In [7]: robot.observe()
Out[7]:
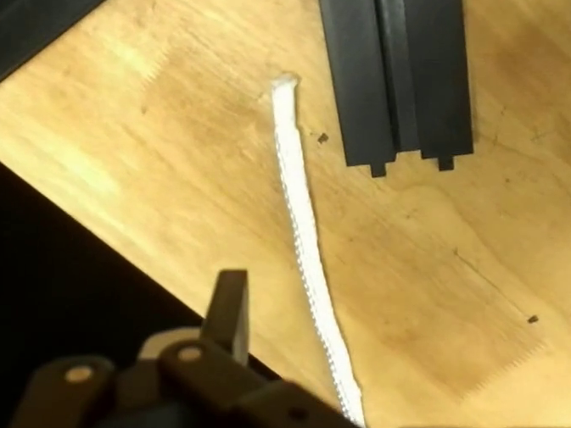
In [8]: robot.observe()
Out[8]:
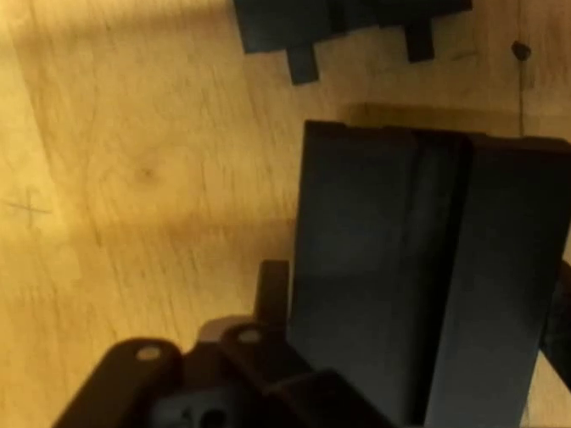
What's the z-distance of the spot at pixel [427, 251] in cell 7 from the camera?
Around 0.36 metres

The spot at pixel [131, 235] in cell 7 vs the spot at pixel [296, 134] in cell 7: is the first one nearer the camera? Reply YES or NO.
NO

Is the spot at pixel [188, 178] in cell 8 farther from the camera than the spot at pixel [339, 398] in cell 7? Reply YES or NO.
NO

